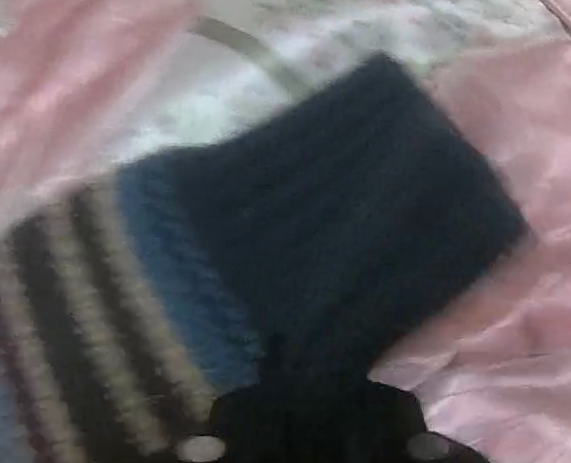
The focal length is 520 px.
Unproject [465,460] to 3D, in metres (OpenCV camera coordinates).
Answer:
(0.028, 0.036, 0.072)

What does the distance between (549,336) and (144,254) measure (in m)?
0.100

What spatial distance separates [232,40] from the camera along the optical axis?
152 millimetres

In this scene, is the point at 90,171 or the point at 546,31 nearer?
the point at 546,31

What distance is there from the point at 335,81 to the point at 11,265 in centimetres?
11.2

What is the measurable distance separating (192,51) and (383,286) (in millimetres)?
96

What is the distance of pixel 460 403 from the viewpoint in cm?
10.0

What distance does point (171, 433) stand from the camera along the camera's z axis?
115 millimetres

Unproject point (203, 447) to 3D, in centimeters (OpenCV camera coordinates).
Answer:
(-1.4, 3.5, 7.9)

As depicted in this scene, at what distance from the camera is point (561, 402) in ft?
0.306

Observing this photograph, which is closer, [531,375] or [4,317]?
[531,375]

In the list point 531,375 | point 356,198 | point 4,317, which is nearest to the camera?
point 531,375

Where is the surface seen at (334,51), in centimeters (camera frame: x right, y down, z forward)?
(1.4, -5.0, 13.9)

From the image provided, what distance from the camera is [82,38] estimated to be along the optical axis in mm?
178

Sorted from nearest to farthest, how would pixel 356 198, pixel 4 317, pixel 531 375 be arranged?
pixel 531 375 < pixel 356 198 < pixel 4 317

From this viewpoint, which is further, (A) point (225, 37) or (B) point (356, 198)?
(A) point (225, 37)

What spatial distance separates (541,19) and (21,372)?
0.586ft

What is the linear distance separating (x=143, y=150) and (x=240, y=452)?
3.78 inches

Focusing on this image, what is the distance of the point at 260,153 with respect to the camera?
0.431 ft

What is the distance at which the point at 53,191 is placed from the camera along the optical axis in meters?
0.152

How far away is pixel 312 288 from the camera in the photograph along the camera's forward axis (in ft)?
0.379

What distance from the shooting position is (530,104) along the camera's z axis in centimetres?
11.7

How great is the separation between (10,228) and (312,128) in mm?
103
